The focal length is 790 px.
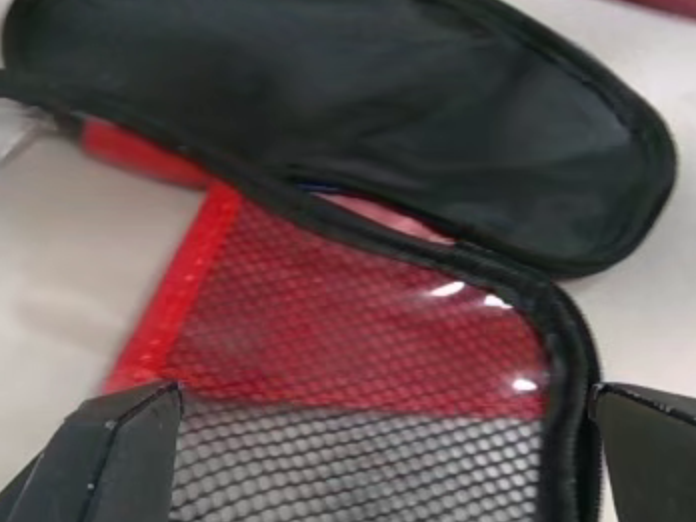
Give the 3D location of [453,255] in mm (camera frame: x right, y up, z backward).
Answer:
(29, 1, -224)

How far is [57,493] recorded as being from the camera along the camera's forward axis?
0.221 ft

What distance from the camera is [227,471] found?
16.7 cm

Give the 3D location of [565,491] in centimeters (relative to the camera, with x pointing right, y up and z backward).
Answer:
(4.8, -5.1, -17.1)

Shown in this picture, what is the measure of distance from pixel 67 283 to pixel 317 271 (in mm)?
72

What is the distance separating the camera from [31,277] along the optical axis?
0.224m

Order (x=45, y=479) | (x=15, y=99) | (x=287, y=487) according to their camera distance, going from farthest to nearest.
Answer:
(x=15, y=99), (x=287, y=487), (x=45, y=479)

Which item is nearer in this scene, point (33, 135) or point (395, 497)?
point (395, 497)

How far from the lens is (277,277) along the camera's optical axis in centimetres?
21.5

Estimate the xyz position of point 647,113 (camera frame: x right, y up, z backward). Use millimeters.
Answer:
(106, 52, -288)

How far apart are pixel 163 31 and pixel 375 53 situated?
0.081 m

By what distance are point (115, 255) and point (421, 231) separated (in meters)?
0.090

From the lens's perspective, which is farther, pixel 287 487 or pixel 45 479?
pixel 287 487

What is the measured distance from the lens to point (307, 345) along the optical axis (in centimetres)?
20.0

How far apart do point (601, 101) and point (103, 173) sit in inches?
6.94

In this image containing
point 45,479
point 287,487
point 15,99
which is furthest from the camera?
point 15,99

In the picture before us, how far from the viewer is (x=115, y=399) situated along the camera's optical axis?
0.292ft

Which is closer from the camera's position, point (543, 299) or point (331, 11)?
point (543, 299)

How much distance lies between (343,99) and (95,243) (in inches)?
4.05

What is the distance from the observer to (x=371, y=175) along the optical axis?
24.9 centimetres

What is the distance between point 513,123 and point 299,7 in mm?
104

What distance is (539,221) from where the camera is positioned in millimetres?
243

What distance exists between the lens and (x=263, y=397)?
0.187 meters
